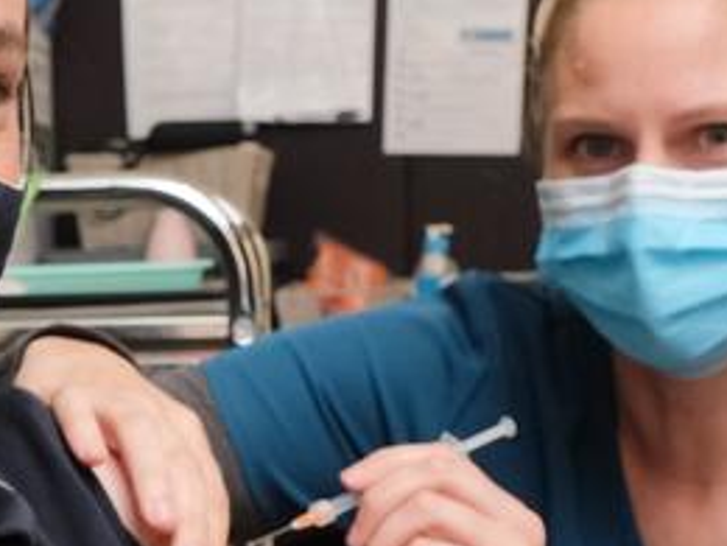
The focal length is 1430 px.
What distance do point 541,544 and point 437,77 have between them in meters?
1.93

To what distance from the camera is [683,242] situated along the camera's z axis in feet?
4.29

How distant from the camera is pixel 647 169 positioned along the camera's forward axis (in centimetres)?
131

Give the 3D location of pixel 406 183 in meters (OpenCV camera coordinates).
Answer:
(0.08, -0.18, 2.93)

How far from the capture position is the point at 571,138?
1.38 meters

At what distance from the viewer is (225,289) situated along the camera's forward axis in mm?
1846

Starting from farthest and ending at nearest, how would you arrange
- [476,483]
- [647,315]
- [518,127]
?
[518,127] → [647,315] → [476,483]

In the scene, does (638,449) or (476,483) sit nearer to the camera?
(476,483)

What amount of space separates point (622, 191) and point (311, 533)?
3.87ft

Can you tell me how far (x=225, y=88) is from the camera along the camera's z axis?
9.68 feet

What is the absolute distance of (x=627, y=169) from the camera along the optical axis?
132 cm

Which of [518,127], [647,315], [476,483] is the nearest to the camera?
[476,483]

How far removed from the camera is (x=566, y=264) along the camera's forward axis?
138cm

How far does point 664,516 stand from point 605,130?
1.19 feet

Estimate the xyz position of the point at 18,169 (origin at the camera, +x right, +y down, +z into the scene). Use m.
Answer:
(-0.20, -0.06, 0.82)

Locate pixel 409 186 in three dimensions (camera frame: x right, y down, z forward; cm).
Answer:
(9, -17, 293)

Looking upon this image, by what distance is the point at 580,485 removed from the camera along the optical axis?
1.37 m

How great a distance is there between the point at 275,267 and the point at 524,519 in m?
1.77

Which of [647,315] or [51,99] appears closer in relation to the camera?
[647,315]

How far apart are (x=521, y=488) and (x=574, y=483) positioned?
5 centimetres

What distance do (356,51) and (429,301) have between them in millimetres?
1475

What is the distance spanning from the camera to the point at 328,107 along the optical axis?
9.56ft

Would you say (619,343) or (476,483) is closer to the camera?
(476,483)
